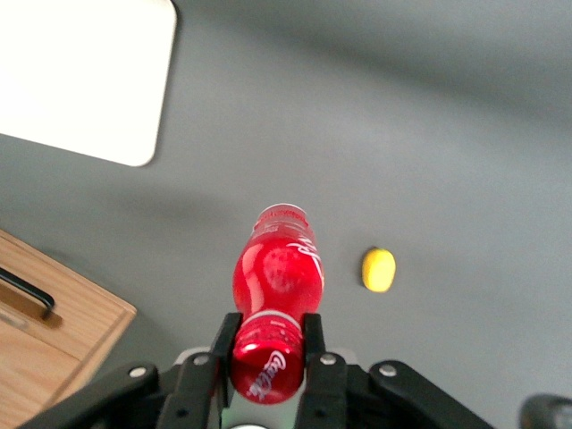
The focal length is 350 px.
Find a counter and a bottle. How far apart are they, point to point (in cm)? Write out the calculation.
Counter: pixel (430, 134), depth ≈ 58.7 cm
Bottle: pixel (277, 272), depth ≈ 14.8 cm
Difference across the image ≈ 29.4 cm
Depth difference = 58.7 − 14.8 = 43.9 cm
Total distance = √(difference across the image² + depth difference²) = √(29.4² + 43.9²) = 52.8 cm
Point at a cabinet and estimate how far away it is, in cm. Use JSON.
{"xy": [54, 340], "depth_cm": 48.0}
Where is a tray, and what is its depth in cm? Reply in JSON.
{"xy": [81, 81], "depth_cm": 52.8}
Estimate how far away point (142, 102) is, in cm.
54.2
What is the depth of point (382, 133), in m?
0.581
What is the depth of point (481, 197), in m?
0.624
